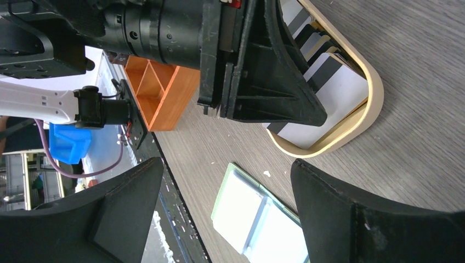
the oval tan tray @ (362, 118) left-right offset from the gripper axis - right by 10.1 centimeters
fingertips to the oval tan tray along approach axis - 3.8 centimeters
